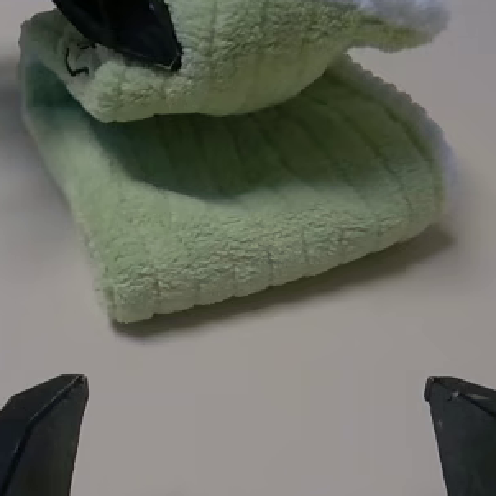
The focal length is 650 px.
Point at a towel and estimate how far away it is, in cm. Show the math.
Pixel: (252, 169)
Opposite edges: (34, 136), (439, 132)
Apparent size = √((439 - 34)² + (136 - 132)²) = 405 px
True size ≈ 14.7 cm
Distance from the camera = focal length × true size / apparent size = 650 × 14.7 / 405 = 23.6 cm
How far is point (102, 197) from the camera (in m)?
0.21
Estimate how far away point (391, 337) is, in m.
0.20
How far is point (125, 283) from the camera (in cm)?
19.3
